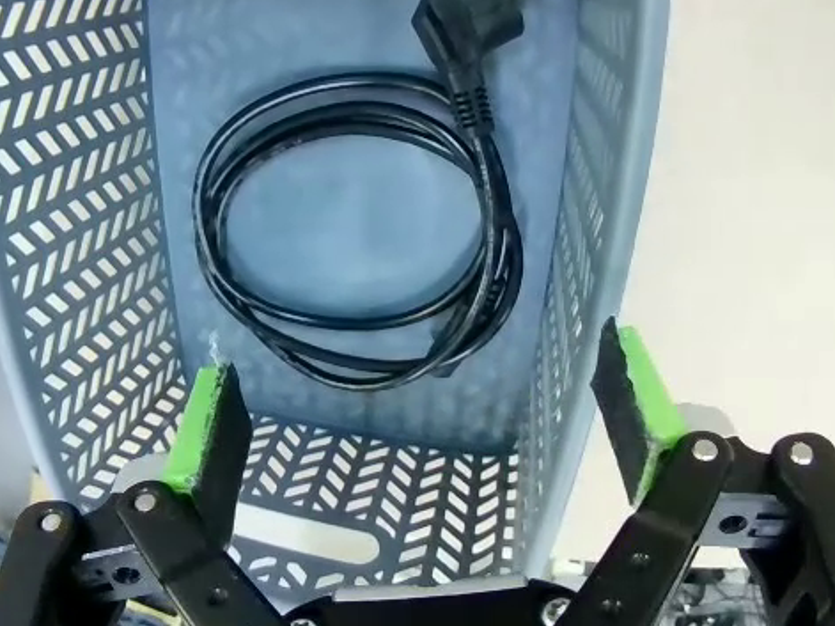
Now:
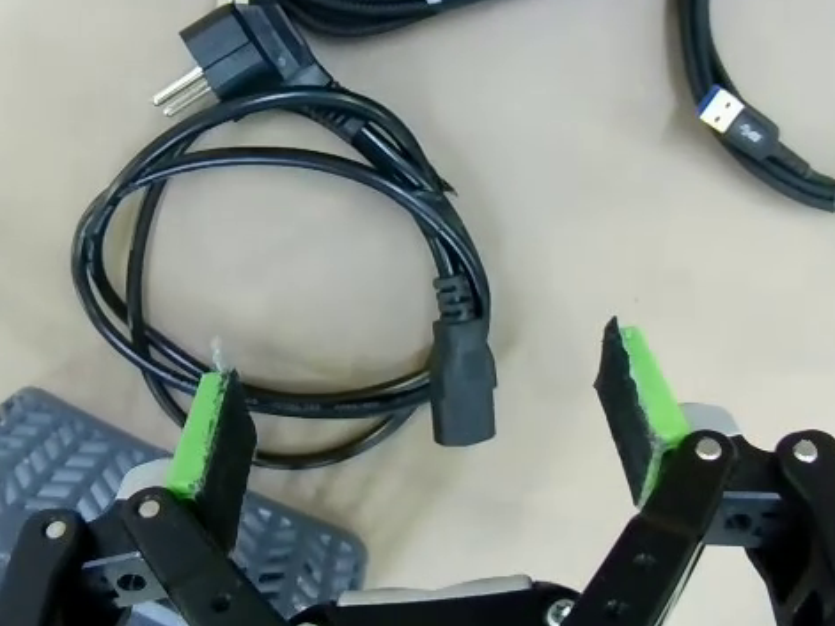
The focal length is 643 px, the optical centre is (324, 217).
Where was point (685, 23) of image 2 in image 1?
out of view
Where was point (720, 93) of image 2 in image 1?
out of view
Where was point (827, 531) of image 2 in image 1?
on the gripper
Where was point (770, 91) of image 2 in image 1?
out of view
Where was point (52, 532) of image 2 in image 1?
on the gripper
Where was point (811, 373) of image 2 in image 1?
out of view
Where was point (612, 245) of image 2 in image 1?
out of view
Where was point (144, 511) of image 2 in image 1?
on the gripper
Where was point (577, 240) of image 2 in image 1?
out of view
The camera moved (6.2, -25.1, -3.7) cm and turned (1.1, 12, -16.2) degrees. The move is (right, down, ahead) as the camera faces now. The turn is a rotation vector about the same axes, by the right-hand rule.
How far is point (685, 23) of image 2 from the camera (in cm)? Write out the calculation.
Match in image 1: out of view, so can't triangulate
Depth ≈ 18.6 cm
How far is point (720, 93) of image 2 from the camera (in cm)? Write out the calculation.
Match in image 1: out of view, so can't triangulate
Depth ≈ 17.3 cm
